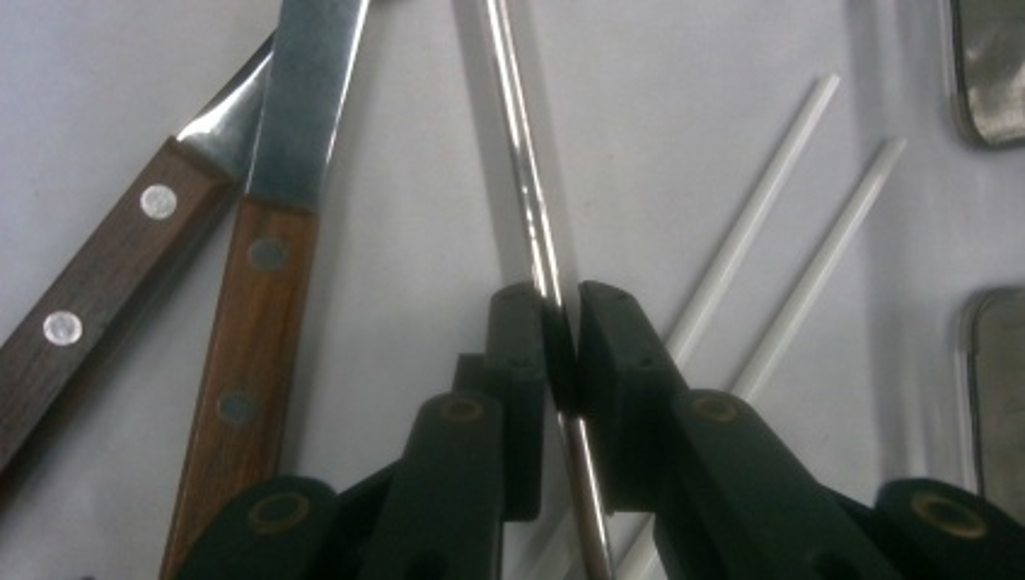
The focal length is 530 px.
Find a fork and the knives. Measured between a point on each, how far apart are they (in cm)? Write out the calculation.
Fork: pixel (533, 206), depth ≈ 10.9 cm
Knives: pixel (262, 276), depth ≈ 9.2 cm
Gap in the image plane ≈ 5.1 cm
Depth gap = 10.9 - 9.2 = 1.7 cm
Distance = sqrt(gap in the image plane^2 + depth gap^2) = sqrt(5.1^2 + 1.7^2) = 5.4 cm
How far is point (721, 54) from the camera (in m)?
0.114
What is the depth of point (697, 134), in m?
0.114
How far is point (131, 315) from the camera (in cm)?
9.3
